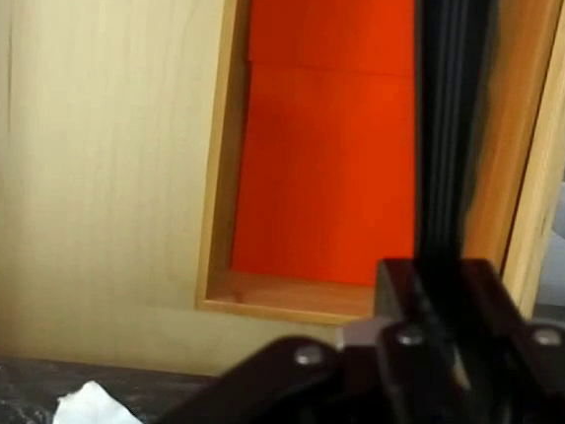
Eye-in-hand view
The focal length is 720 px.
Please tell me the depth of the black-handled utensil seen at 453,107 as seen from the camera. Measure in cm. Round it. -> Around 14cm.
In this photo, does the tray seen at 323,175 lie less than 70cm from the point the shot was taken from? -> yes
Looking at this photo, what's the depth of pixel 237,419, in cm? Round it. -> Approximately 10cm.
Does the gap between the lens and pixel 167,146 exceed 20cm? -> yes
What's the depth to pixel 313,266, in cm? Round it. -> About 41cm.
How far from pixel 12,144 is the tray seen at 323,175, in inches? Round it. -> My estimate is 7in.
